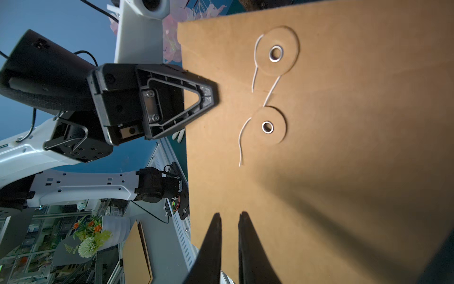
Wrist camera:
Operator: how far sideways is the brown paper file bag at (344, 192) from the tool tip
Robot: 2.5 inches right
